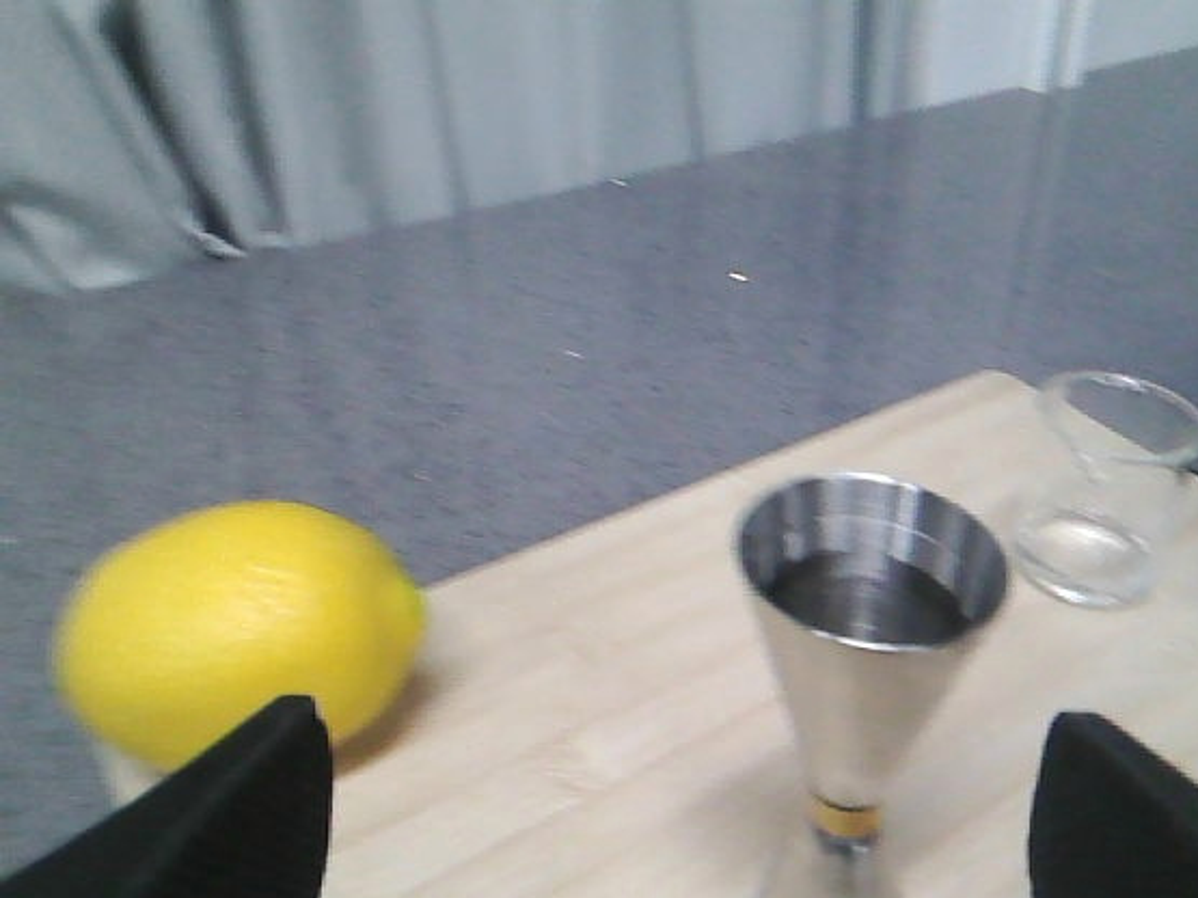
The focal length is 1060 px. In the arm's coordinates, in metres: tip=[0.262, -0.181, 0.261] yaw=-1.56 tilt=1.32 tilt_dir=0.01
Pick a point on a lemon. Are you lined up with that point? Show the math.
Lemon: pixel (238, 605)
Where the gripper would land, going straight down: below the picture
Gap right in the picture ≈ -0.101 m
Gap up in the picture ≈ 0.110 m
Picture right, in the arm's axes = (cos(yaw), sin(yaw)) = (cos(-1.56), sin(-1.56)) = (0.011, -1.000)
Picture up, in the arm's axes = (-sin(yaw), cos(yaw)) = (1.000, 0.011)
Move = gap right × picture right + gap up × picture up = -0.101 × (0.011, -1.000) + 0.110 × (1.000, 0.011) = (0.109, 0.102) m
Target = tip + move = (0.262, -0.181) + (0.109, 0.102) = (0.371, -0.079) m
Length of the move = √(0.109² + 0.102²) = 0.149 m
Lined up (within 0.02 m)? 0.149 ≥ 0.02, so no
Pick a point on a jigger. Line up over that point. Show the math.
Jigger: pixel (875, 577)
Where the gripper would land, going straight down: below the picture
Gap right in the picture ≈ 0.038 m
Gap up in the picture ≈ 0.081 m
Picture right, in the arm's axes = (cos(yaw), sin(yaw)) = (cos(-1.56), sin(-1.56)) = (0.011, -1.000)
Picture up, in the arm's axes = (-sin(yaw), cos(yaw)) = (1.000, 0.011)
Move = gap right × picture right + gap up × picture up = 0.038 × (0.011, -1.000) + 0.081 × (1.000, 0.011) = (0.081, -0.037) m
Target = tip + move = (0.262, -0.181) + (0.081, -0.037) = (0.343, -0.218) m
Length of the move = √(0.081² + (-0.037)²) = 0.089 m
Lined up to begin with (within 0.02 m)? 0.089 ≥ 0.02, so no
